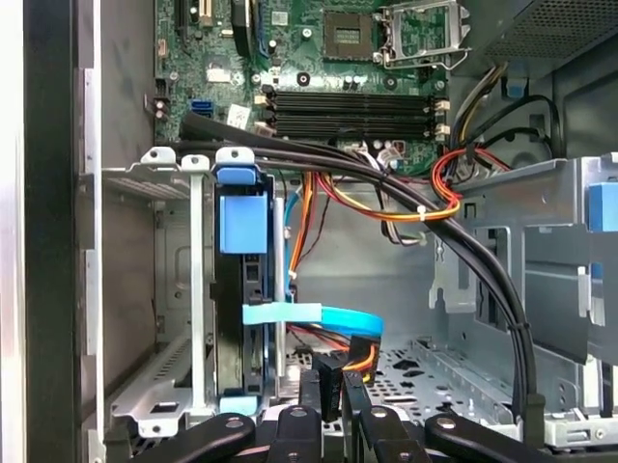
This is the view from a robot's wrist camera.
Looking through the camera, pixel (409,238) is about 30.3 centimeters away.
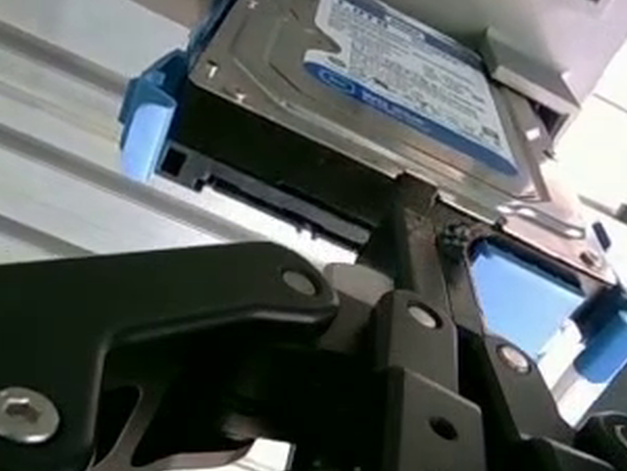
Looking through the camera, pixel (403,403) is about 9.1 centimeters away.
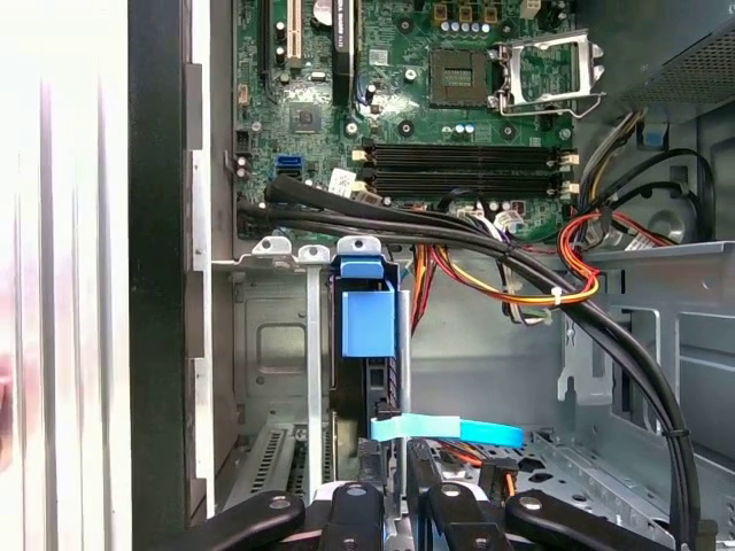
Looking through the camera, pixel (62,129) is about 32.2 centimeters away.
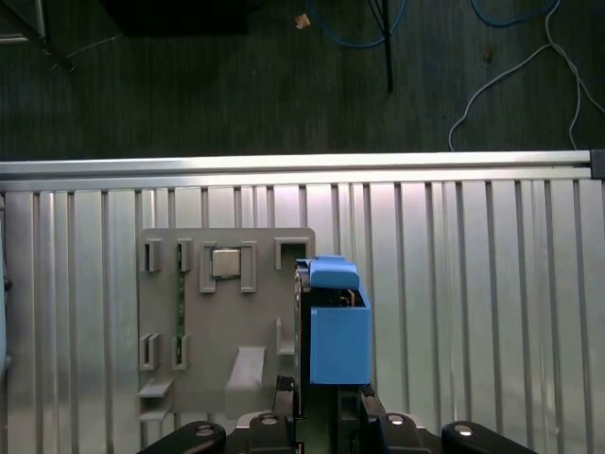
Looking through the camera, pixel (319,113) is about 126.6 centimeters away.
